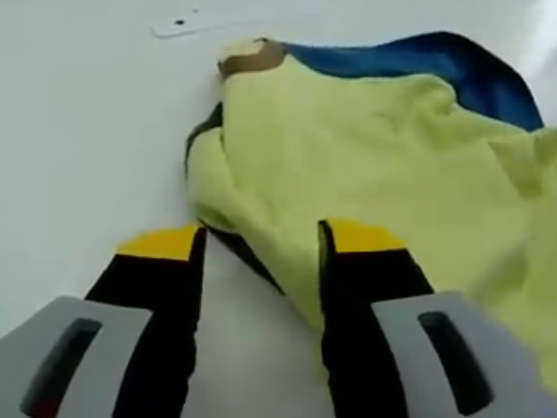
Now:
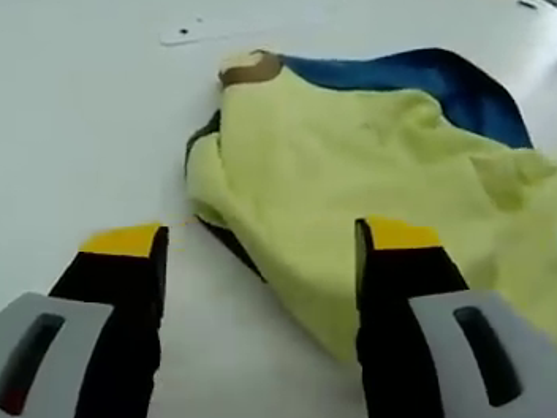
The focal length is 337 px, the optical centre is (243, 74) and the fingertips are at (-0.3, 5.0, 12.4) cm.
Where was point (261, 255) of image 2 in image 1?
[273, 261]
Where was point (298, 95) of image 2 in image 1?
[303, 84]
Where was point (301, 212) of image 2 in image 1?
[311, 207]
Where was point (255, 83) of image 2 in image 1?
[257, 71]
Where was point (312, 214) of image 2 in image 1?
[323, 208]
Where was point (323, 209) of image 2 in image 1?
[334, 202]
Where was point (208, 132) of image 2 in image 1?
[209, 127]
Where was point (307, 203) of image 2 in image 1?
[317, 196]
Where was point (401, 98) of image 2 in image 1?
[412, 84]
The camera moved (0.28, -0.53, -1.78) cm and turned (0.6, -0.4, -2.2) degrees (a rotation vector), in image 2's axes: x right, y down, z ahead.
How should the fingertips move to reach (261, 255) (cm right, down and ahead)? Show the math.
Same point in image 1: (273, 261)
Lens distortion: large, but it mostly cancels out here
Without the rotation = (273, 261) rotated by (-0.6, 0.4, 2.2) degrees = (268, 267)
Disparity in y = 267 - 255 = 12 px
Pixels from centre = 267 - 74 = 193 px
Depth = (focal length * move down - pixels from centre * move ahead) / disparity = (337 * (-0.53) - 193 * (-1.78)) / 12 = (-178.61 - (-343.54)) / 12 = 164.93 / 12 = 13.7 cm
Right of the camera: about 0.9 cm
Down from the camera: about 8.2 cm
From the fingertips = (right, down, depth) - fingertips = (0.9, 8.2, 13.7) - (-0.3, 5.0, 12.4) = (1.2, 3.2, 1.3) cm
Between the fingers? no
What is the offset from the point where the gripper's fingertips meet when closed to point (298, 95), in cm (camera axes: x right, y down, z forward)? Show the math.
Same point in image 1: (303, 84)
Lens distortion: small
Without the rotation = (303, 84) rotated by (-0.6, 0.4, 2.2) degrees = (305, 90)
Disparity in x = 305 - 298 = 7 px, too small to triangulate
Depth by eye: about 27.8 cm
Right of the camera = (x - centre x) * depth / focal length = (298 - 243) * 27.8 / 337 = 4.5 cm
Down from the camera = (y - centre y) * depth / focal length = (95 - 74) * 27.8 / 337 = 1.7 cm
From the fingertips = (right, down, depth) - fingertips = (4.5, 1.7, 27.8) - (-0.3, 5.0, 12.4) = (4.8, -3.3, 15.4) cm
Between the fingers? no
